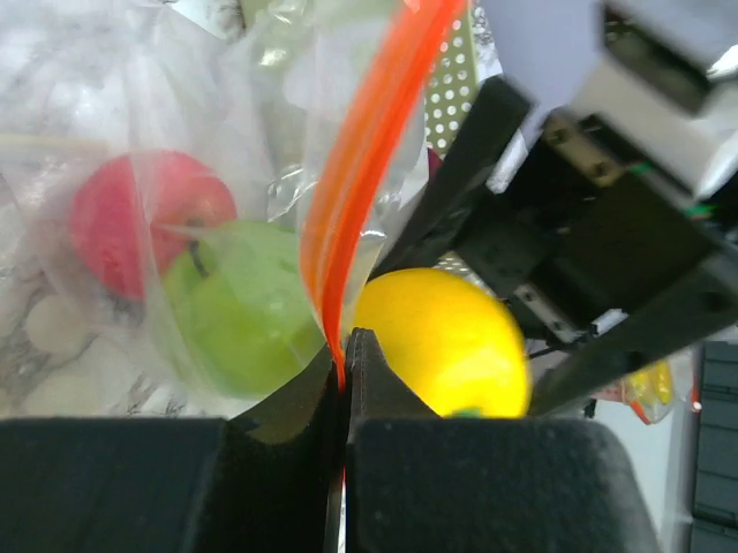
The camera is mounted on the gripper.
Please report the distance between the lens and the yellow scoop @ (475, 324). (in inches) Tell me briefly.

I don't see the yellow scoop anywhere in the frame.

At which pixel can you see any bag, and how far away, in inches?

(151, 93), 10.8 in

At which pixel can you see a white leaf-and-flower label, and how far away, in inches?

I don't see a white leaf-and-flower label.

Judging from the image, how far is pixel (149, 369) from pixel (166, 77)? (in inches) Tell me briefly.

Straight-line distance, pixel (149, 369) to pixel (166, 77): 7.2 in.

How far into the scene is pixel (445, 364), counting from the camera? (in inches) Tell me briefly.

The distance from the camera to pixel (445, 364) is 6.0 in.

